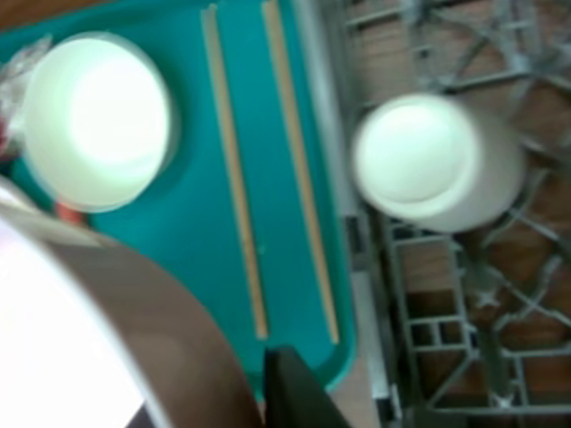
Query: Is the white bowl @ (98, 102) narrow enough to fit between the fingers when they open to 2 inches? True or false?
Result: false
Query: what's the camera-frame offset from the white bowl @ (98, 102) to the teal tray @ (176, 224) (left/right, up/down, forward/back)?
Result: right 2.1 inches, down 3.6 inches, forward 0.8 inches
